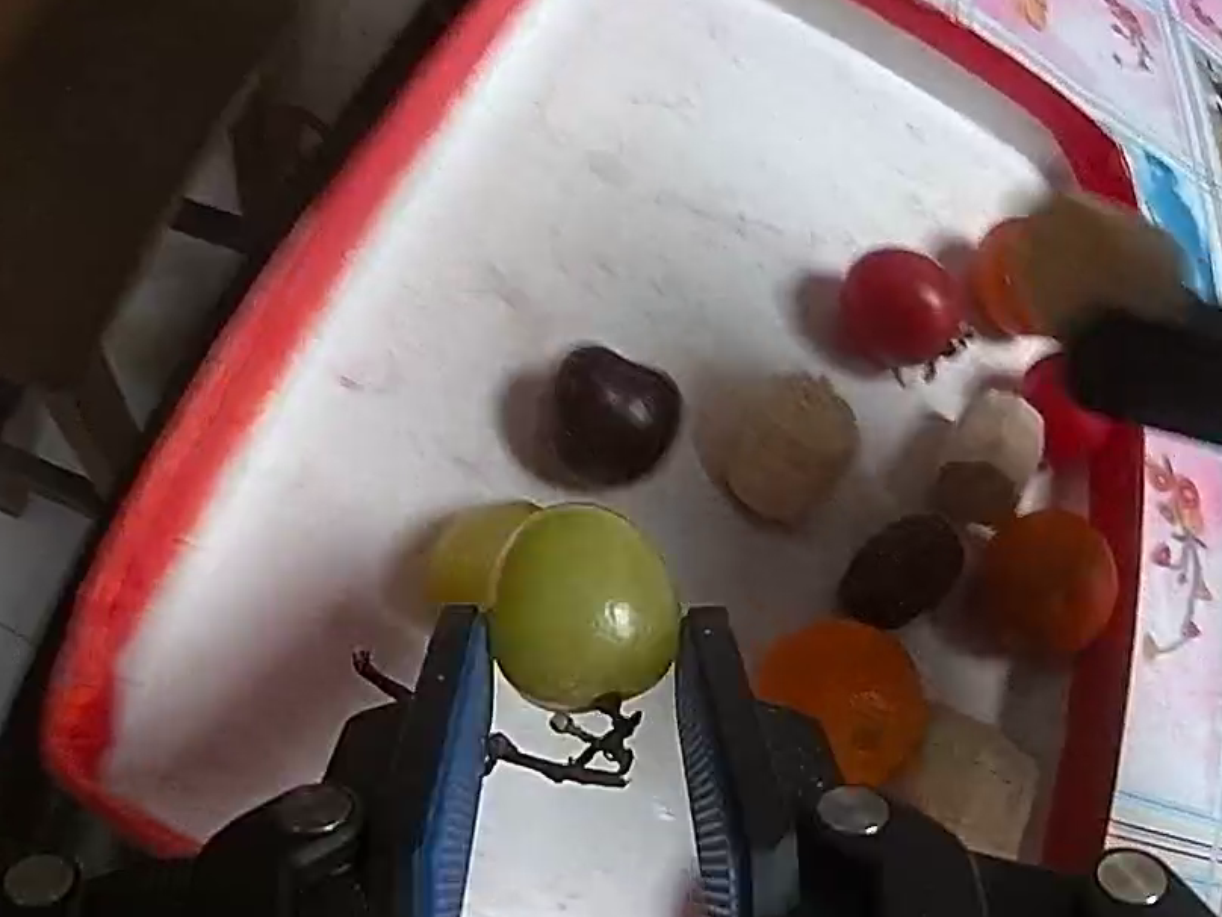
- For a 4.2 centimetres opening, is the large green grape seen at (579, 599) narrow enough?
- yes
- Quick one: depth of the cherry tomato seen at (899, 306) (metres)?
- 0.217 metres
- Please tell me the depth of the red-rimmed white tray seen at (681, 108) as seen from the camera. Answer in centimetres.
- 25.4 centimetres
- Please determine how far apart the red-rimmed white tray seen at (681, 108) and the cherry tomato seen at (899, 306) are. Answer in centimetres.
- 8.5 centimetres
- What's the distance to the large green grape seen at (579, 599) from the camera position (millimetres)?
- 115 millimetres
